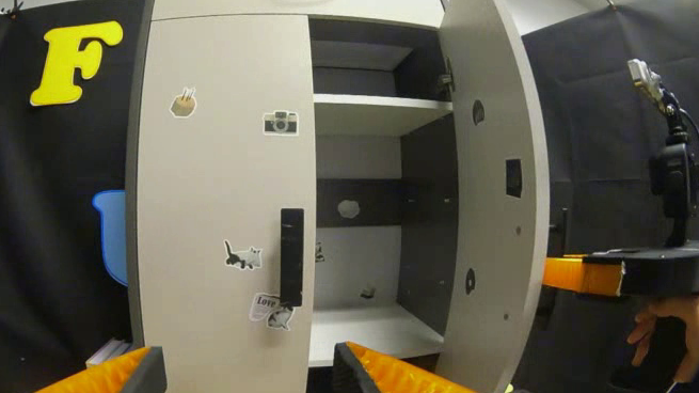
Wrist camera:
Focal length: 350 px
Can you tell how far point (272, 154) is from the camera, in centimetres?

45.4cm

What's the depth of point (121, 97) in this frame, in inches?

29.2in

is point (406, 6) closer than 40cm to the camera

no

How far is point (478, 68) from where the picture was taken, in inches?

17.1in

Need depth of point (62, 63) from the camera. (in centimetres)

65.7cm

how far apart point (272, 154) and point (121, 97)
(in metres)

0.630m

